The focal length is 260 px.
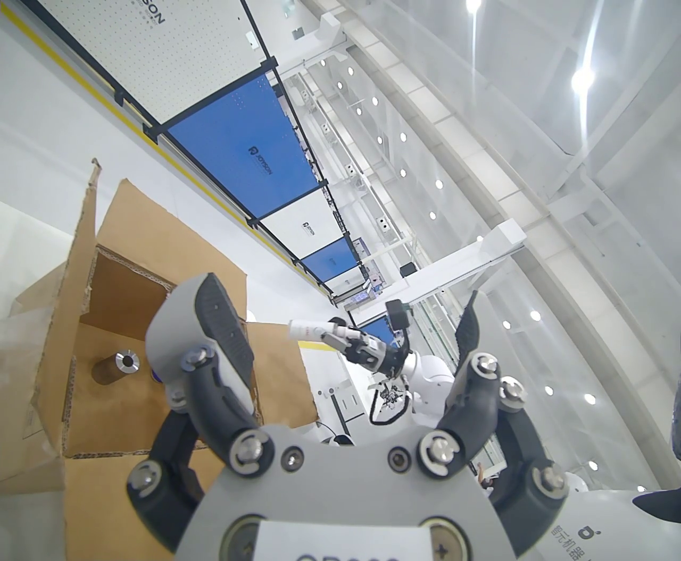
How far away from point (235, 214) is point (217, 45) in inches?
62.67

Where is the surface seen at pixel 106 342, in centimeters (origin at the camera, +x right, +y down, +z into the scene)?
(-39.3, 10.1, 39.6)

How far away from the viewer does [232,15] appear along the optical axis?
1.565 m

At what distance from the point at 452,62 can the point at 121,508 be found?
7.382 m

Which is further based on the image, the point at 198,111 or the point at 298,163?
the point at 298,163

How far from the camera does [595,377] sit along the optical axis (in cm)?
485.7

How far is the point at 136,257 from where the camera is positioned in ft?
1.107

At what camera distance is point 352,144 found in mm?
8300

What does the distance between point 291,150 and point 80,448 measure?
2.875 metres

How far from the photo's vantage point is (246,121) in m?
2.220

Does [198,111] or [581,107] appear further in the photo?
[581,107]

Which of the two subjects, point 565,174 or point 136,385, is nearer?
point 136,385

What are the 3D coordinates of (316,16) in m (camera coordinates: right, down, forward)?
(-0.850, -7.538, 6.748)

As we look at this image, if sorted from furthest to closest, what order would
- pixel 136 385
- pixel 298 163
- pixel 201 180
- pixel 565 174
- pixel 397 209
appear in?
pixel 397 209 > pixel 565 174 > pixel 298 163 > pixel 201 180 > pixel 136 385

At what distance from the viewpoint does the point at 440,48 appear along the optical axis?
5217mm

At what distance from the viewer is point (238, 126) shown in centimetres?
222.5

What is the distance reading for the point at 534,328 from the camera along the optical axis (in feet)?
19.217

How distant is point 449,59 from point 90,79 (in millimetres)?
6369

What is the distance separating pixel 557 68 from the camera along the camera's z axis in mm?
3553

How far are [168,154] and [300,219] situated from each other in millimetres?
1844

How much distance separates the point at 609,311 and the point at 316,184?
5674 millimetres

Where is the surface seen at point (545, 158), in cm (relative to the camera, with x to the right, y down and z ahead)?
(371.3, -229.5, 452.0)

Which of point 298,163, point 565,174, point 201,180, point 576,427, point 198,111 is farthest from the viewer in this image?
point 576,427
